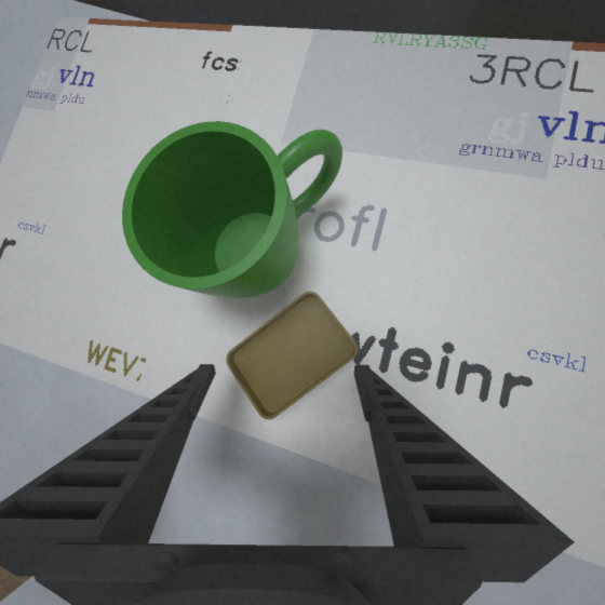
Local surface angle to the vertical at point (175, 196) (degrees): 3
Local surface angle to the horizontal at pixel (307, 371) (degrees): 0
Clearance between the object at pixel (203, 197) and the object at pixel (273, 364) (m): 0.013
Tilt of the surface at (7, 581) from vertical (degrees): 0
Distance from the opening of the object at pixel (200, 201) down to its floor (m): 0.062
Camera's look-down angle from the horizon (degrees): 79
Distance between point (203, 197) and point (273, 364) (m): 0.109
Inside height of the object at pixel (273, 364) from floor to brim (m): 0.008
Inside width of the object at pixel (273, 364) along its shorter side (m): 0.046
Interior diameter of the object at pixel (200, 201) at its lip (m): 0.065
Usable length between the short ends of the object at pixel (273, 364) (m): 0.069
